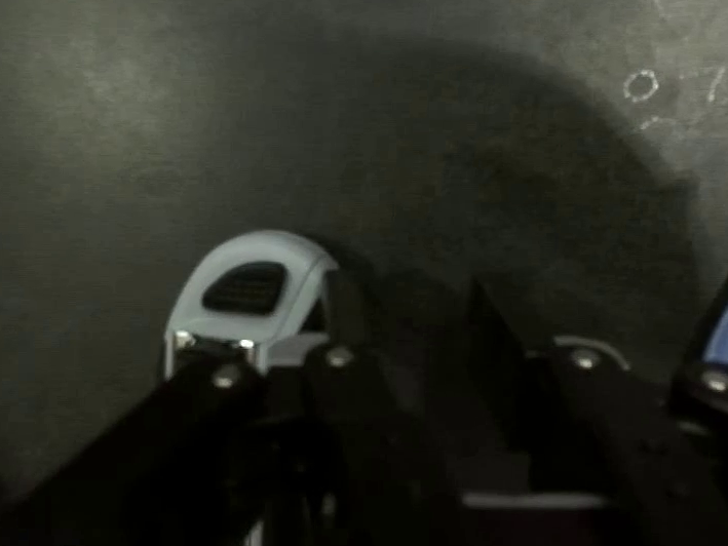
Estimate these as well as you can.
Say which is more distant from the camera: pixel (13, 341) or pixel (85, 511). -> Pixel (13, 341).
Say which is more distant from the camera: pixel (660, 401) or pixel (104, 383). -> Pixel (104, 383).
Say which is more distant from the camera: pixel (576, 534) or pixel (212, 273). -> Pixel (212, 273).
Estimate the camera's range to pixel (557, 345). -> 138 mm.
